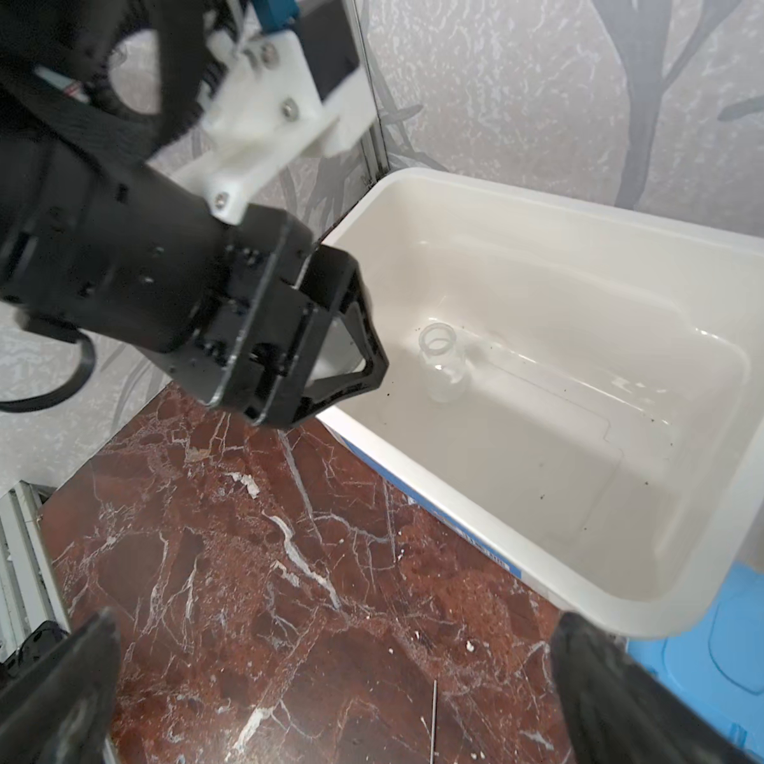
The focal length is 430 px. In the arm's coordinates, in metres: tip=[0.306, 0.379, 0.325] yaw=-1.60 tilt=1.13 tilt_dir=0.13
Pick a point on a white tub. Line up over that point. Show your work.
White tub: at (652, 335)
Going straight down, the gripper lands at: (457, 693)
Offset right in the image ~ 0.199 m
Offset up in the image ~ 0.212 m
Image right, in the arm's axes = (cos(yaw), sin(yaw)) = (cos(-1.60), sin(-1.60)) = (-0.029, -1.000)
Image up, in the arm's axes = (-sin(yaw), cos(yaw)) = (1.000, -0.029)
Move = offset right * image right + offset up * image up = 0.199 * (-0.029, -1.000) + 0.212 * (1.000, -0.029) = (0.206, -0.205) m
New position = tip + move = (0.306, 0.379) + (0.206, -0.205) = (0.512, 0.174) m
Distance to move = sqrt(0.206**2 + (-0.205)**2) = 0.291 m
Lined up to begin with (within 0.02 m)? 0.291 >= 0.02, so no
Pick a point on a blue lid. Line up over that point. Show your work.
Blue lid: at (763, 670)
Going straight down, the gripper lands at: (457, 693)
Offset right in the image ~ 0.202 m
Offset up in the image ~ 0.007 m
Image right, in the arm's axes = (cos(yaw), sin(yaw)) = (cos(-1.60), sin(-1.60)) = (-0.029, -1.000)
Image up, in the arm's axes = (-sin(yaw), cos(yaw)) = (1.000, -0.029)
Move = offset right * image right + offset up * image up = 0.202 * (-0.029, -1.000) + 0.007 * (1.000, -0.029) = (0.001, -0.202) m
New position = tip + move = (0.306, 0.379) + (0.001, -0.202) = (0.307, 0.177) m
Distance to move = sqrt(0.001**2 + (-0.202)**2) = 0.202 m
Lined up to begin with (within 0.02 m)? 0.202 >= 0.02, so no
